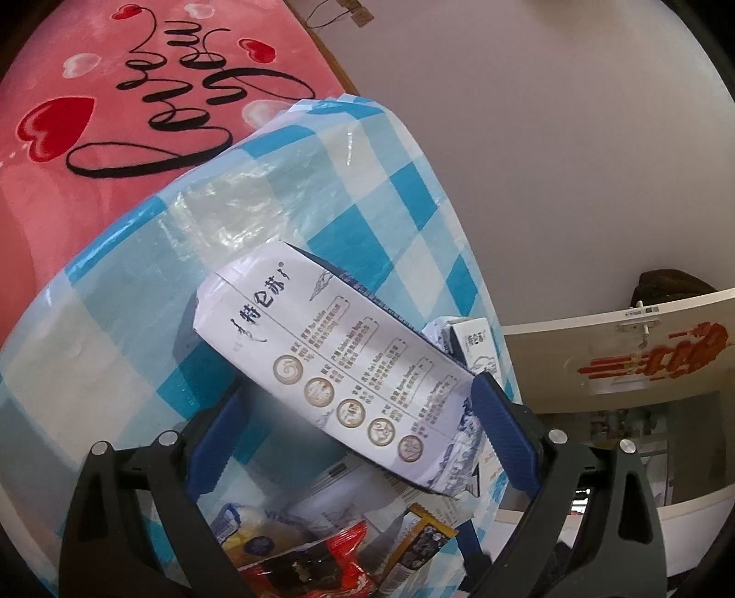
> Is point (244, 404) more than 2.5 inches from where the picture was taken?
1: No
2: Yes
2
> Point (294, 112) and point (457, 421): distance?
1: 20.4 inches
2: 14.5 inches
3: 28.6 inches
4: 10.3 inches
4
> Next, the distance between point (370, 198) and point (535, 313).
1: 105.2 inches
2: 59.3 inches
2
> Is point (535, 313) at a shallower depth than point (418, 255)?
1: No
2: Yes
1
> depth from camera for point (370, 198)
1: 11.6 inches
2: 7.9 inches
2
